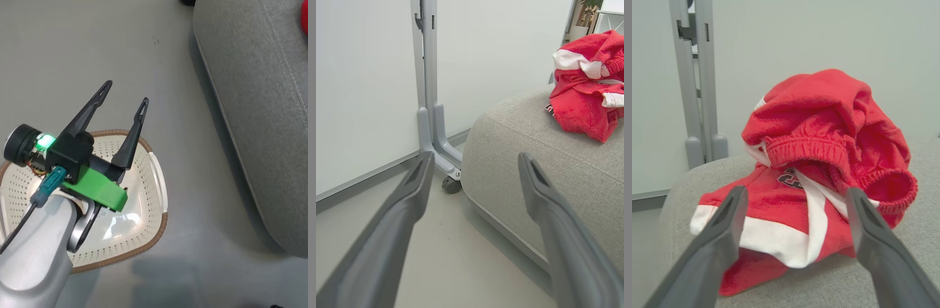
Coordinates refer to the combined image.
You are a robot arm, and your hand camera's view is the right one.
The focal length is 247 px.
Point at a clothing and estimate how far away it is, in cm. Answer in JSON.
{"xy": [828, 159], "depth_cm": 17.2}
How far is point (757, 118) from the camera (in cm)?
18.6
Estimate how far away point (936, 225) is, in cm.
27.1
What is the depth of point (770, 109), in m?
0.179
